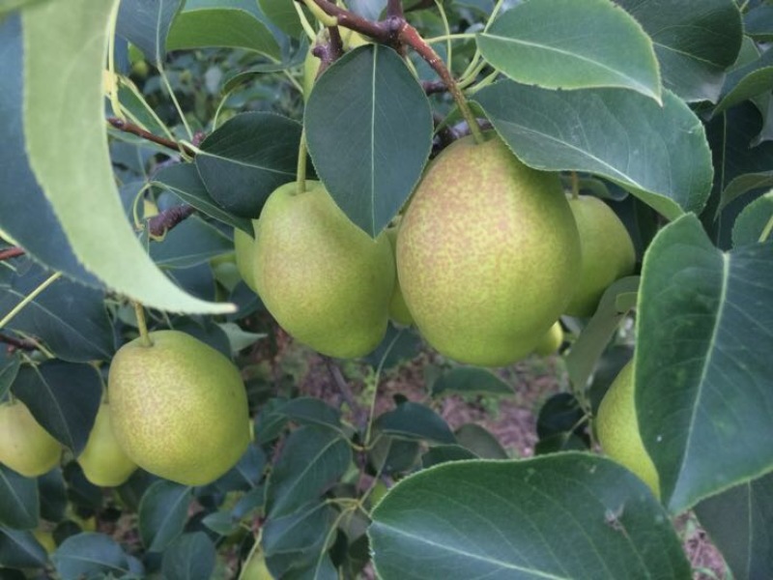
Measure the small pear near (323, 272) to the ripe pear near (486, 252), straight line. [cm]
8.0
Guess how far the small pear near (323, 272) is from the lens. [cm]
45.6
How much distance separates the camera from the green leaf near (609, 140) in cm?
42.3
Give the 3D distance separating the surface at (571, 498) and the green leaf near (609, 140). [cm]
13.6
